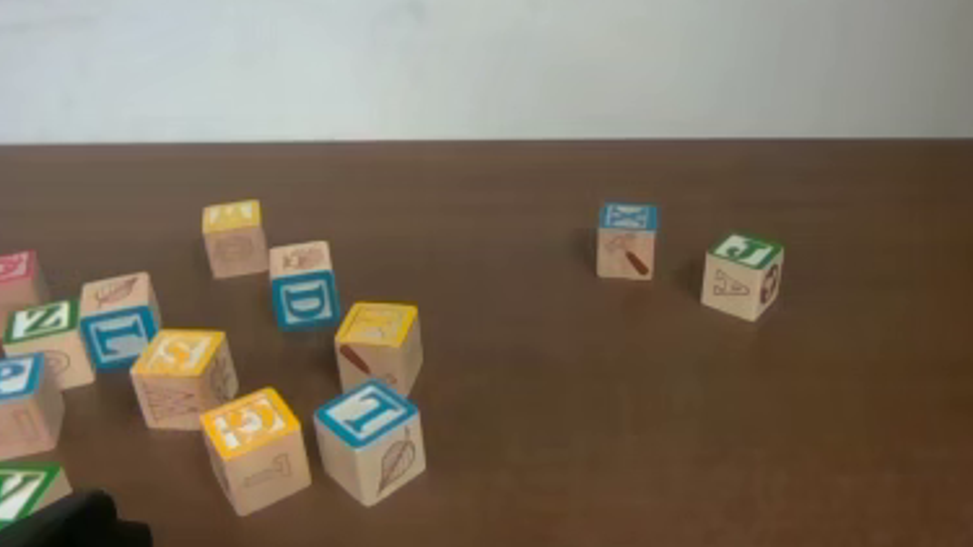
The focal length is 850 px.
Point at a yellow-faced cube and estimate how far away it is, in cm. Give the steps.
Position in the image: (182, 369)
Edges: (133, 379), (234, 379)
Size in pixels = 234 - 133 = 101 px
True size ≈ 4.1 cm
Distance = focal length × true size / size in pixels = 850 × 4.1 / 101 = 34.5 cm
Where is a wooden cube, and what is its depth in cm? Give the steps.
Position in the image: (372, 447)
Edges: (324, 469), (418, 413)
Size in pixels = √((418 - 324)² + (469 - 413)²) = 109 px
True size ≈ 4.3 cm
Distance = focal length × true size / size in pixels = 850 × 4.3 / 109 = 33.5 cm
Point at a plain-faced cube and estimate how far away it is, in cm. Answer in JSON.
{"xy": [9, 397], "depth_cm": 33.7}
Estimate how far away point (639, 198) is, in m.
0.551
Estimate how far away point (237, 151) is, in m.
0.623
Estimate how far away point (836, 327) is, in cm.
42.3
